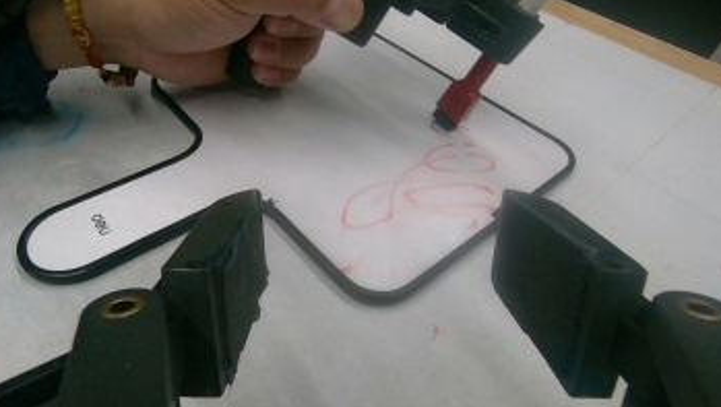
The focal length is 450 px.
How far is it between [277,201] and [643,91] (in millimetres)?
272

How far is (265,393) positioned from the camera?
14.7 centimetres

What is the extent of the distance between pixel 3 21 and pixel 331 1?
0.14m

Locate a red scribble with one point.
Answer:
(422, 186)

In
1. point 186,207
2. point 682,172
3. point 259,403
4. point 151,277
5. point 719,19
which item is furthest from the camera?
point 719,19

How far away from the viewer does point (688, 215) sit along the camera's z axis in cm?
23.4

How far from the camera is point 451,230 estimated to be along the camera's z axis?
7.95 inches

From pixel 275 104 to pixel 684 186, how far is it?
230 mm

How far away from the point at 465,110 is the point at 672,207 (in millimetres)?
117

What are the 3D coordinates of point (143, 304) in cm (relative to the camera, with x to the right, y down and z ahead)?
(-3.3, 1.5, 6.6)

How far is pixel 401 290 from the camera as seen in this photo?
0.18 m

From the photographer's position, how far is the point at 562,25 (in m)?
0.39

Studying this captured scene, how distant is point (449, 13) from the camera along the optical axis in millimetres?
196

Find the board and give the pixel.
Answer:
(248, 170)

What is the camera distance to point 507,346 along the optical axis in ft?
0.56

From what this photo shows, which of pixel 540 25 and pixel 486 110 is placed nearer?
pixel 540 25

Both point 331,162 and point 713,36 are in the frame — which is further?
point 713,36

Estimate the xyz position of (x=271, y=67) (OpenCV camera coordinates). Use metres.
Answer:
(-0.045, -0.069, 0.228)

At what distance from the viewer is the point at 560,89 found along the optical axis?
31.0 centimetres
